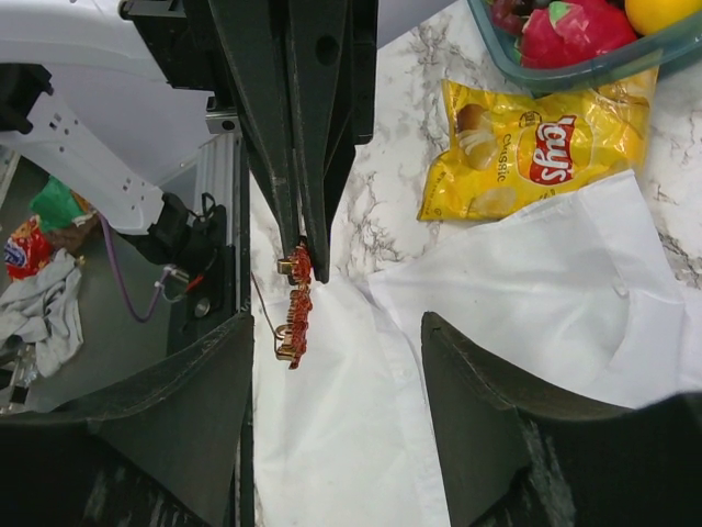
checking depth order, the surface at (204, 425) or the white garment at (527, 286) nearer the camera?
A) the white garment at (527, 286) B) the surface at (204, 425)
B

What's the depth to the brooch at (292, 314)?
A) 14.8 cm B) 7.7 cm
A

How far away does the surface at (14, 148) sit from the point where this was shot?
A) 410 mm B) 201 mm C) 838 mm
A

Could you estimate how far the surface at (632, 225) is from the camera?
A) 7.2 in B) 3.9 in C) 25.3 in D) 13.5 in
D

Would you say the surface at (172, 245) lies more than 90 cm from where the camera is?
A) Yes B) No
B

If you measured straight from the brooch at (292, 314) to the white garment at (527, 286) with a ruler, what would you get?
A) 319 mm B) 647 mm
A

